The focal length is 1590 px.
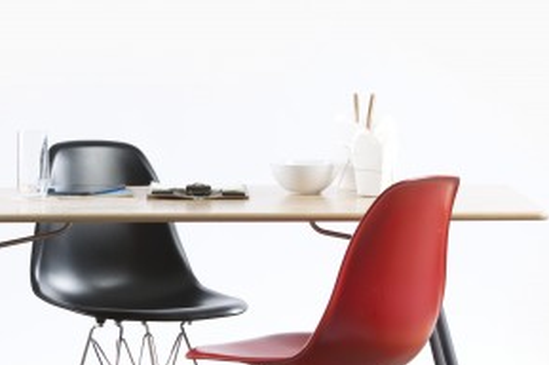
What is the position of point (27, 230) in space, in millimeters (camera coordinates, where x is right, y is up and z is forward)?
(-770, -151, 4924)

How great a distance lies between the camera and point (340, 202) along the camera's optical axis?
3771 millimetres

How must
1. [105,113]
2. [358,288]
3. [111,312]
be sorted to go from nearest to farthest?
[358,288], [111,312], [105,113]

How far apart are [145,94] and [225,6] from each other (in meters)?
0.36

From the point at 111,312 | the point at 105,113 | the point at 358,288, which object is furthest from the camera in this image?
the point at 105,113

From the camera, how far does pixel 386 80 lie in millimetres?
4944

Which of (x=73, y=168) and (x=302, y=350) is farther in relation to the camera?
(x=73, y=168)

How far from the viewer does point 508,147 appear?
495 cm

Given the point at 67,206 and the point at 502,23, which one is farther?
the point at 502,23

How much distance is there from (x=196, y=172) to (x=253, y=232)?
0.85 ft

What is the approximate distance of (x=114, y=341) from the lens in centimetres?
493

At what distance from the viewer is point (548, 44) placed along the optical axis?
195 inches

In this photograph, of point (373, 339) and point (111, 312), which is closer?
point (373, 339)

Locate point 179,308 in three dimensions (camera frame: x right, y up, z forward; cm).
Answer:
(-25, -33, 416)

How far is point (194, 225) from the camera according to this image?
4922 millimetres

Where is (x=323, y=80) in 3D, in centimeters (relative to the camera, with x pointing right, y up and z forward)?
(15, 31, 493)

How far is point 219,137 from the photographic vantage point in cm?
491

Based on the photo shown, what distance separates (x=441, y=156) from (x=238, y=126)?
635 millimetres

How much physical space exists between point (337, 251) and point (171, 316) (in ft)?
3.15

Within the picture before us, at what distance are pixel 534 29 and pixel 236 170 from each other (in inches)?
39.7

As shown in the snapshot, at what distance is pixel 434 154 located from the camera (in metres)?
4.95

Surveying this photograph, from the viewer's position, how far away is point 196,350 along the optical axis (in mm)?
3590

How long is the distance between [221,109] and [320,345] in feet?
5.37
